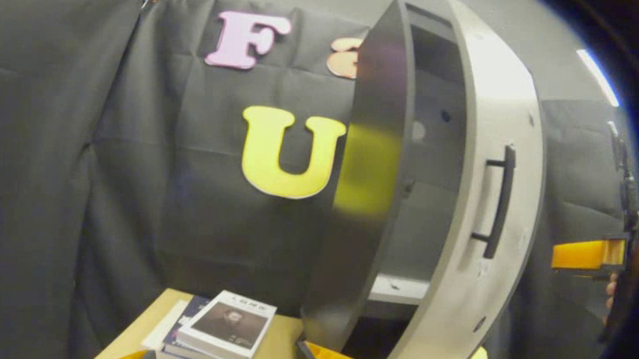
The point at x=323, y=108 lies at roughly 98.1 cm from the camera.
In this photo, of the point at x=446, y=172 and the point at x=310, y=134, the one closer to the camera is the point at x=446, y=172.
The point at x=353, y=325 has a depth from the camera of 42.2 cm.
The camera is separated from the point at x=344, y=63 by 103.8 cm.
Between the point at x=299, y=23 and the point at x=450, y=118, the greater distance from the camera belongs to the point at x=299, y=23.
A straight line from the point at x=299, y=23 to the point at x=353, y=325 would be 119.1 cm long.
